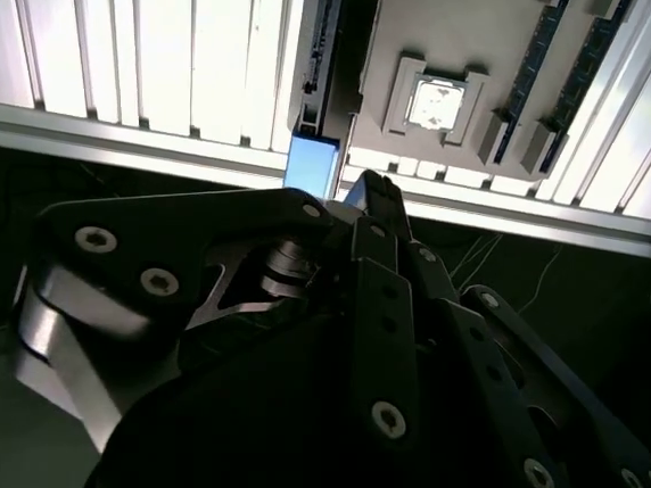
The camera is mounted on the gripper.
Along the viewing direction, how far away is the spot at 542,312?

approximately 1.566 meters

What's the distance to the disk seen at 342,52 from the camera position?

approximately 0.170 meters

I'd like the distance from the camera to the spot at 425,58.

approximately 0.306 meters

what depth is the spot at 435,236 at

approximately 1.386 meters

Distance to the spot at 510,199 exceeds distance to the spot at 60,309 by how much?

approximately 0.302 meters

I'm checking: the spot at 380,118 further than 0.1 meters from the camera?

yep

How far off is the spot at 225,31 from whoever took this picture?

approximately 0.311 meters

